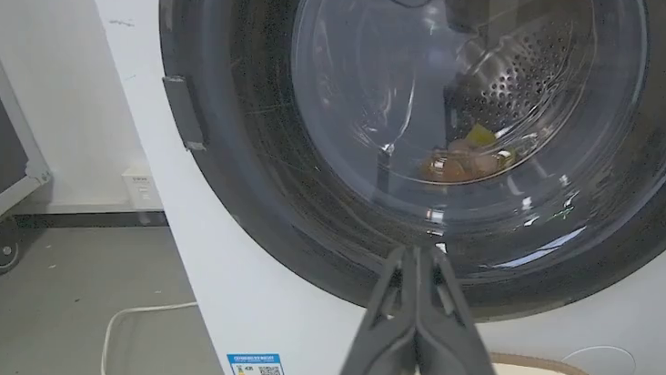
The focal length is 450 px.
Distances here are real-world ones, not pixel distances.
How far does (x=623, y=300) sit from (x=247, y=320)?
46.0 cm

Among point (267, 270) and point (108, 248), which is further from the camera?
point (108, 248)

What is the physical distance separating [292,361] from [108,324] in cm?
50.4

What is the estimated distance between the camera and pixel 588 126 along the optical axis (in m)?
0.409

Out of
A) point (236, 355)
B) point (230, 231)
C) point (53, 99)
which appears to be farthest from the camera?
point (53, 99)

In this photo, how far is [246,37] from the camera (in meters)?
0.397

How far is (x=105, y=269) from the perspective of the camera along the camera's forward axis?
110.5 cm

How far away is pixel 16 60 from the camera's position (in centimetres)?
109.6

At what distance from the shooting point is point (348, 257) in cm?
45.7

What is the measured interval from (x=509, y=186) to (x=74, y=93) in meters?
1.016

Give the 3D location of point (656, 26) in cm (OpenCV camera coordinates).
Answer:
(26.2, -13.5, 32.9)

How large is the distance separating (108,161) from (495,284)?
3.398ft

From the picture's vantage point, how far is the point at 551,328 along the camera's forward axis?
500 millimetres

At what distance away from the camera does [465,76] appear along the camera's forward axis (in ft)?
1.383

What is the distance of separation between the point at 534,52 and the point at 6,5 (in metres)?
1.081

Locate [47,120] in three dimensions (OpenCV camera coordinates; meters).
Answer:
(-0.643, -0.148, 1.156)

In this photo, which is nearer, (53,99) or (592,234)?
(592,234)

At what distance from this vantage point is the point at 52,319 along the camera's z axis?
966 millimetres

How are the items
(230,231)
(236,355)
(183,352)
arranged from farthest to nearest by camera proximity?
(183,352), (236,355), (230,231)

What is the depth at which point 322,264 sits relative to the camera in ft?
1.515

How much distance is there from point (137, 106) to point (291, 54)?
15.0 centimetres

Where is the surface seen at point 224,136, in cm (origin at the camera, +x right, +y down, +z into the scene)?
(-9.3, -4.4, 42.3)
